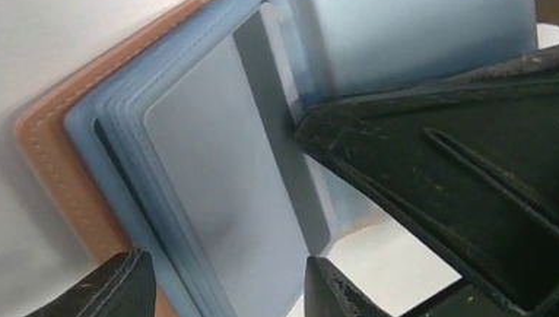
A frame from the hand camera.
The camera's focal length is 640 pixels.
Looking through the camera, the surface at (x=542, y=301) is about 16.0 centimetres away.
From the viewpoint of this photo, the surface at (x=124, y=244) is 16.7 centimetres away.
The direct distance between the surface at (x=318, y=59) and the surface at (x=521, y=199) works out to 6.7 centimetres.
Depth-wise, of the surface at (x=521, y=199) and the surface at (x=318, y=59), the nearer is the surface at (x=521, y=199).
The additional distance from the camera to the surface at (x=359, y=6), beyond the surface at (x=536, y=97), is 2.7 centimetres.
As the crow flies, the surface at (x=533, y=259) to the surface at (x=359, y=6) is 8.3 centimetres.
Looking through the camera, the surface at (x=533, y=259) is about 16.1 centimetres away.
